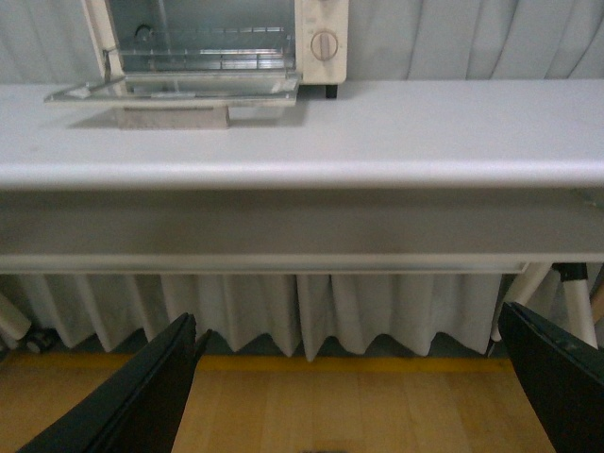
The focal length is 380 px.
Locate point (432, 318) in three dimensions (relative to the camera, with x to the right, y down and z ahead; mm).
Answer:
(322, 217, 927)

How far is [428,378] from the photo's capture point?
92.3 centimetres

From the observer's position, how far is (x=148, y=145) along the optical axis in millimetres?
416

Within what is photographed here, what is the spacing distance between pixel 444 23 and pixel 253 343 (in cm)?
83.7

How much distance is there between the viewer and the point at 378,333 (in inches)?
38.41

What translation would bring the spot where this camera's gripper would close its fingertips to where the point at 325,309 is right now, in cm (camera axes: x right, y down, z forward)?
(4.7, 17.0, 82.5)

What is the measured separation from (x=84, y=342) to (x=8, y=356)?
185 mm

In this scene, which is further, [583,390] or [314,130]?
[314,130]

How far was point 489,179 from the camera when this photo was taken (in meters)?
0.396

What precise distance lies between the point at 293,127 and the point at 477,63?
424mm

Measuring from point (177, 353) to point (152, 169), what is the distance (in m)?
0.314

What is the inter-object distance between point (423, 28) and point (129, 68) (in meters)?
0.485

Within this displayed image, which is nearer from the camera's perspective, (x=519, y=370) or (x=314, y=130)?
(x=519, y=370)

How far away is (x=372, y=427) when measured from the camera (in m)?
0.847

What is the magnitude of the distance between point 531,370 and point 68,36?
32.33 inches

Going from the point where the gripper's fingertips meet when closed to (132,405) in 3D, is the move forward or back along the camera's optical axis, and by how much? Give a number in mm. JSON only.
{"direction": "back", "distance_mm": 31}

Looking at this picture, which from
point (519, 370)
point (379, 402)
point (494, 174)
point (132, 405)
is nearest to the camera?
point (132, 405)

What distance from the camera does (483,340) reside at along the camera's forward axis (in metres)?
0.910

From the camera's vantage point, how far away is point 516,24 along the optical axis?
64.9 centimetres

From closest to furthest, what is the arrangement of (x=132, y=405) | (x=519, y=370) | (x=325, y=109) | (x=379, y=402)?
1. (x=132, y=405)
2. (x=519, y=370)
3. (x=325, y=109)
4. (x=379, y=402)

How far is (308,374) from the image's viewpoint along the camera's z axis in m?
0.934

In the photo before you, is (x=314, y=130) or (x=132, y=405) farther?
(x=314, y=130)

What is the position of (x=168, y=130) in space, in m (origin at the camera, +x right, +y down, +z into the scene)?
(-0.166, -0.124, 0.462)

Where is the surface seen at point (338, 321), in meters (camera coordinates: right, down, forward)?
(0.089, 0.226, 0.939)

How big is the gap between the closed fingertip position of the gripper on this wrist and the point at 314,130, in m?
0.409

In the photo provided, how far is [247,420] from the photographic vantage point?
33.79 inches

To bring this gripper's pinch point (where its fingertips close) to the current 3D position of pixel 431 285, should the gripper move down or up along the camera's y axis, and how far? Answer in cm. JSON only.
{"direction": "down", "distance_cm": 10.1}
